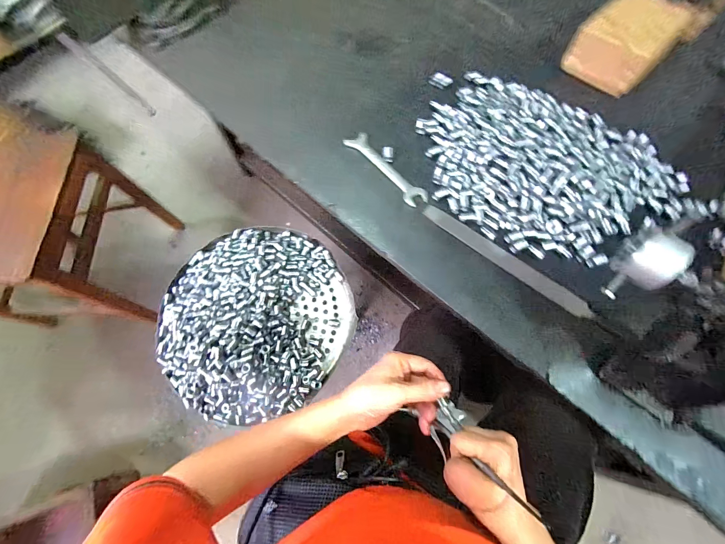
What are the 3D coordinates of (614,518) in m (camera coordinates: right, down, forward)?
(0.668, 0.653, 0.827)

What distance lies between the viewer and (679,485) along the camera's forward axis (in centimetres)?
34.8

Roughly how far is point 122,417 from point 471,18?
1.51 meters

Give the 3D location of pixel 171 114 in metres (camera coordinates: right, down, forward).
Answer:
(-0.710, -0.587, 1.164)

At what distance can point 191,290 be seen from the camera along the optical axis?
0.62 meters

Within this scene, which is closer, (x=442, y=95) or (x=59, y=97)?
(x=442, y=95)

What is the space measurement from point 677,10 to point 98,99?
2.04 metres

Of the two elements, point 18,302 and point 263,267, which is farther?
point 18,302

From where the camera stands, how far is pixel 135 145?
1.21 meters

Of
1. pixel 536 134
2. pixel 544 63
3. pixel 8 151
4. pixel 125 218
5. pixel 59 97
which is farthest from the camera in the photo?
pixel 59 97

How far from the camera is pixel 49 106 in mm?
1371

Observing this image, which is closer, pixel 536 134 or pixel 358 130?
pixel 536 134

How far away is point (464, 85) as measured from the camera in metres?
0.56

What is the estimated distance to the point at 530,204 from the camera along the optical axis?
1.465ft

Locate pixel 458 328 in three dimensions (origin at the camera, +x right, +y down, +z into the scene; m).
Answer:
(0.167, 0.098, 0.542)

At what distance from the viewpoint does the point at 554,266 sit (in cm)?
43.8

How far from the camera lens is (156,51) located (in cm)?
64.0

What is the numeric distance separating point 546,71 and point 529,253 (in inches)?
16.19

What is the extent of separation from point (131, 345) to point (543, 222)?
4.305 ft

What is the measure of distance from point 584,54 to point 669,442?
58.7 cm

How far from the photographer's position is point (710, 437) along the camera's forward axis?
14.08 inches

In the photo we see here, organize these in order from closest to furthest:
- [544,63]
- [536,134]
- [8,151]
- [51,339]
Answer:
[536,134] → [544,63] → [8,151] → [51,339]

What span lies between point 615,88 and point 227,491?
0.80 meters
